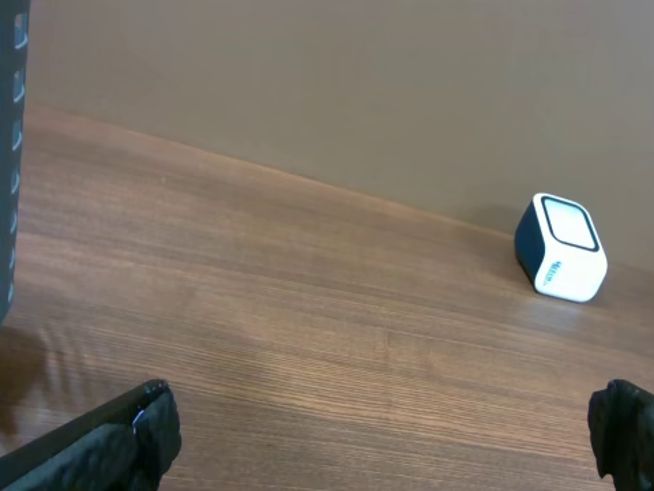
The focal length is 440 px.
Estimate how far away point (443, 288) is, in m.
0.484
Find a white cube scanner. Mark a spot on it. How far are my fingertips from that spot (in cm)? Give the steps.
Where the fingertips would meet: at (387, 403), depth ≈ 9.5 cm
White cube scanner: at (560, 251), depth ≈ 52.3 cm
Forward = object depth - fingertip depth = 52.3 - 9.5 = 42.8 cm
Right of the fingertips ≈ 20.1 cm
Down from the fingertips ≈ -2.8 cm
Distance = √(forward² + right² + down²) = √(42.8² + 20.1² + (-2.8)²) = 47.4 cm
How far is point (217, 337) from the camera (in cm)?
32.8
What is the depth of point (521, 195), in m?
0.650
